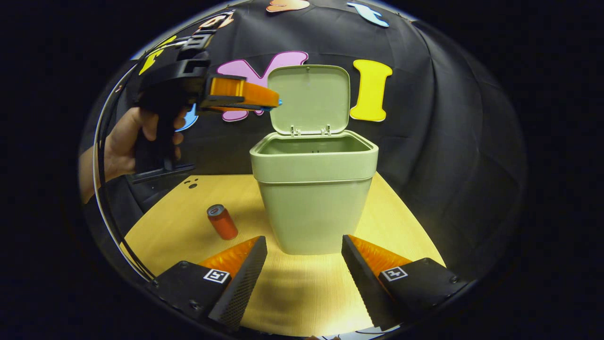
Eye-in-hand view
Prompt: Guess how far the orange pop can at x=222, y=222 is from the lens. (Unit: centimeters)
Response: 33.6 cm

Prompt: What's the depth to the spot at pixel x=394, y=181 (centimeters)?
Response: 68.9 cm

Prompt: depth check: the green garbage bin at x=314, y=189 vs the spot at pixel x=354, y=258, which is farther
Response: the green garbage bin at x=314, y=189

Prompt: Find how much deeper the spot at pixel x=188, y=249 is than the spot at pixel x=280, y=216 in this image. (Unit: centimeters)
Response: 6.2 cm

